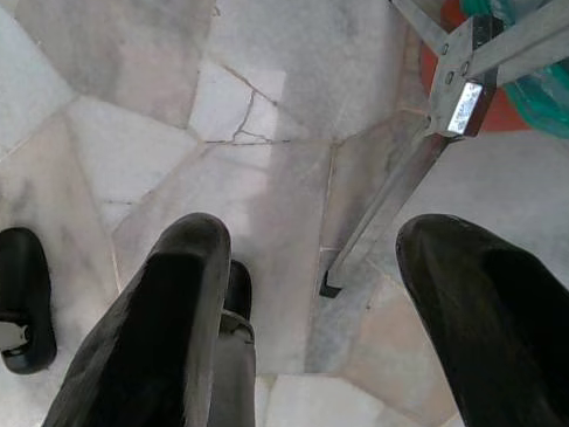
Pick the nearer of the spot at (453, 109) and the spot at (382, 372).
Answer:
The spot at (453, 109)
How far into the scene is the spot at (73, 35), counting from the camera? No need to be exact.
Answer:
63cm
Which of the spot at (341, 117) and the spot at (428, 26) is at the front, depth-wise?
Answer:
The spot at (428, 26)
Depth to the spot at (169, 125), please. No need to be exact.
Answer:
64cm
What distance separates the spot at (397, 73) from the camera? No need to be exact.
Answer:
65cm
